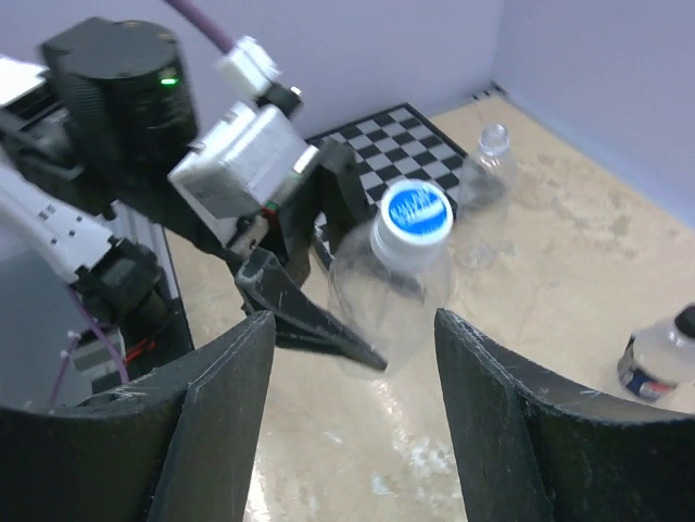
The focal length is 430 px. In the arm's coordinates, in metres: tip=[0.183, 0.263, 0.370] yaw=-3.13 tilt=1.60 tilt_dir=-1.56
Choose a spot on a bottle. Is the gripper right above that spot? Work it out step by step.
Bottle: pixel (389, 276)
Spot straight below the gripper: below the picture
Offset right in the picture: about 0.014 m
Offset up in the picture: about 0.050 m
Picture right, in the arm's axes = (cos(yaw), sin(yaw)) = (cos(-3.13), sin(-3.13)) = (-1.000, -0.012)
Picture up, in the arm's axes = (-sin(yaw), cos(yaw)) = (0.012, -1.000)
Move = offset right * picture right + offset up * picture up = 0.014 * (-1.000, -0.012) + 0.050 * (0.012, -1.000) = (-0.013, -0.050) m
New position = tip + move = (0.183, 0.263) + (-0.013, -0.050) = (0.170, 0.213) m
Distance to move = sqrt((-0.013)^2 + (-0.050)^2) = 0.052 m
Lined up (within 0.02 m)? 0.052 >= 0.02, so no
